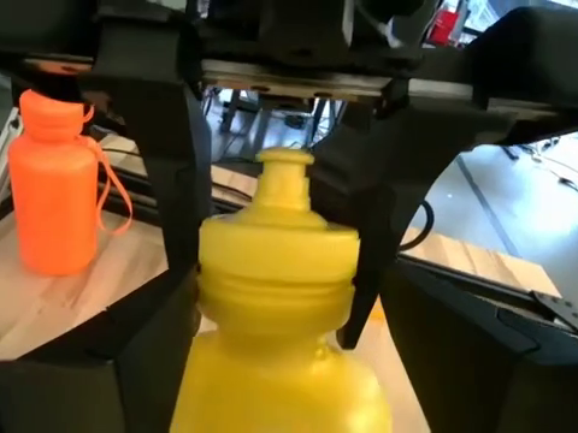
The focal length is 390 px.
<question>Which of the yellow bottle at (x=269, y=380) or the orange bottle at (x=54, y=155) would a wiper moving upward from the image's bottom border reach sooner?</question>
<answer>the yellow bottle</answer>
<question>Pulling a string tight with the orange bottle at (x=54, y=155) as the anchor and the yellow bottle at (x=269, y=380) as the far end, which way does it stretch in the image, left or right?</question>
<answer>right</answer>
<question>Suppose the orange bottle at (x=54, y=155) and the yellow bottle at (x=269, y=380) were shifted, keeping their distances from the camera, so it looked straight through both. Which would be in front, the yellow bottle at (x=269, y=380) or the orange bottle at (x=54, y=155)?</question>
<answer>the yellow bottle</answer>
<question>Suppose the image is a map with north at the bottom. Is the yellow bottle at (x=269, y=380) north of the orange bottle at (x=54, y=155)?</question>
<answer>yes</answer>
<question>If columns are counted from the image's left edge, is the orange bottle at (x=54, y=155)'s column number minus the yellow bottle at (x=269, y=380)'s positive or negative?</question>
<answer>negative</answer>
